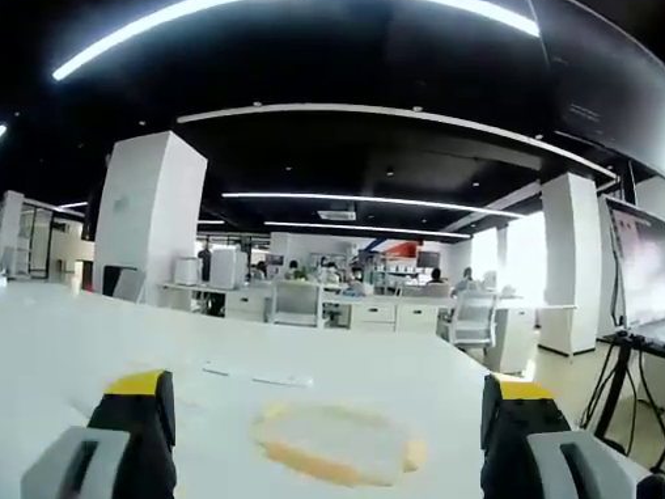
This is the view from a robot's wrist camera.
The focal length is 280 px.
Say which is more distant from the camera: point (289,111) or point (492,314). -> Point (289,111).
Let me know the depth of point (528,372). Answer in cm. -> 236cm.
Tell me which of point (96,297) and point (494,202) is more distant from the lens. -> Point (494,202).
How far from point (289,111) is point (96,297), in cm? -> 279cm.
